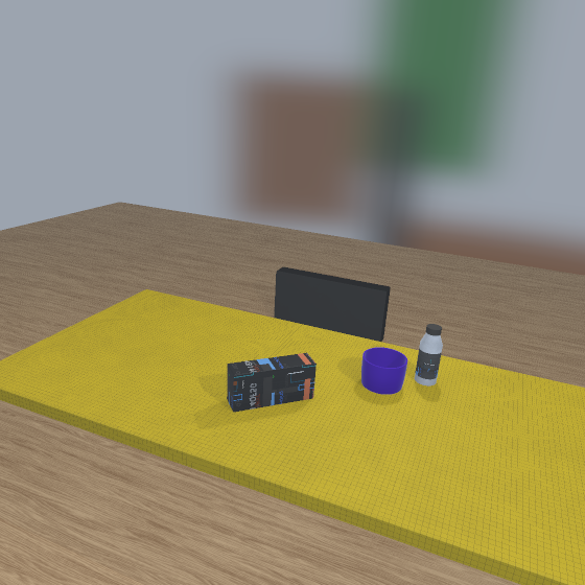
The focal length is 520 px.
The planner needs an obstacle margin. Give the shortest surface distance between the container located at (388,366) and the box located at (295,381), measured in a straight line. 11 centimeters
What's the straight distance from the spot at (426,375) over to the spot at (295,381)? 28 centimeters
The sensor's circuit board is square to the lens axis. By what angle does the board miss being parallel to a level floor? 69 degrees
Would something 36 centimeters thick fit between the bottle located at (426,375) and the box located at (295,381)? no
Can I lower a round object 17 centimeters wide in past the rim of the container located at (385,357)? no
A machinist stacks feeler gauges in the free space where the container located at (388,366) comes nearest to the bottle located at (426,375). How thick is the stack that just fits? 3 centimeters
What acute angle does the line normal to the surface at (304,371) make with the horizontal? 1 degree
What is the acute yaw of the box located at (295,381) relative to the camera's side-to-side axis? 21 degrees
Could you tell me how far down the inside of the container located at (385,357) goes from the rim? 6 centimeters
